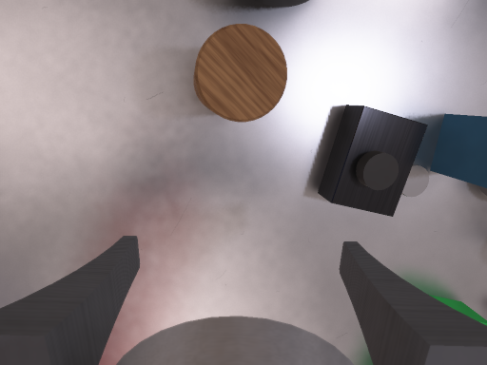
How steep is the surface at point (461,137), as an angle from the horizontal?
about 90°
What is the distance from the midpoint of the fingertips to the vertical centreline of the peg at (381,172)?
about 0.095 m
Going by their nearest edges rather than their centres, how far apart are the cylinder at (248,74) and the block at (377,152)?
about 0.061 m
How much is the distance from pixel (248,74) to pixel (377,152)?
about 0.103 m
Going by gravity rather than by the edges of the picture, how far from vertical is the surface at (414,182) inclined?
about 90°
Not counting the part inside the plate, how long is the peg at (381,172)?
about 0.009 m
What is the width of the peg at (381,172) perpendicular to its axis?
about 0.023 m
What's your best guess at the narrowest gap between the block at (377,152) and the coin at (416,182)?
about 0.010 m
